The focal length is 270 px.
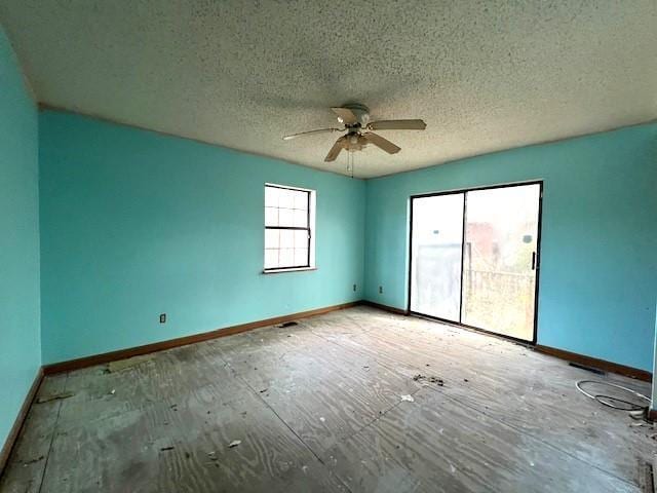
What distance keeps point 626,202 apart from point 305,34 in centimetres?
347

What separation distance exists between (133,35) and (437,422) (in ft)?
10.6

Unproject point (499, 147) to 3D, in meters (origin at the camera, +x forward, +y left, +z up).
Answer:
(3.51, -2.19, 1.27)

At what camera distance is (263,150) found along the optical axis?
12.3ft

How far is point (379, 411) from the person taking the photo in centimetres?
214

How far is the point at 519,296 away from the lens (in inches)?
141

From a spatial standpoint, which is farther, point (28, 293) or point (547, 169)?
point (547, 169)

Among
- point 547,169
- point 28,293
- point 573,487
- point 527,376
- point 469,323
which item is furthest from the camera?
point 469,323

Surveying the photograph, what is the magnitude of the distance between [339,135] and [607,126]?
2730 mm

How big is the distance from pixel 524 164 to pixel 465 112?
154cm

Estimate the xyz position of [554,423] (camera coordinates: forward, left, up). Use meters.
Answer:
(2.00, -1.66, -1.30)

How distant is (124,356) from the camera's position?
2.95 m

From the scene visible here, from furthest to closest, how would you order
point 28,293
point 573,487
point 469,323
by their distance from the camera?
1. point 469,323
2. point 28,293
3. point 573,487

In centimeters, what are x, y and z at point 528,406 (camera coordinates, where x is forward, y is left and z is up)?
(221, -162, -129)

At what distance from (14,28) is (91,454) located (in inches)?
101

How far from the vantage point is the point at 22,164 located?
6.73ft

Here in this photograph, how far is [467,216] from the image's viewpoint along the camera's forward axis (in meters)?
4.09

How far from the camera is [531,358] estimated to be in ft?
10.2

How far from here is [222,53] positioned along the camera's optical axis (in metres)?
1.77

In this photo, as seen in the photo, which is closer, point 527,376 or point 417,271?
point 527,376

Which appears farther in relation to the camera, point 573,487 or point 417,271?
point 417,271

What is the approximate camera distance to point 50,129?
2.56 metres

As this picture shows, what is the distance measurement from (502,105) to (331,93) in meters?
1.50
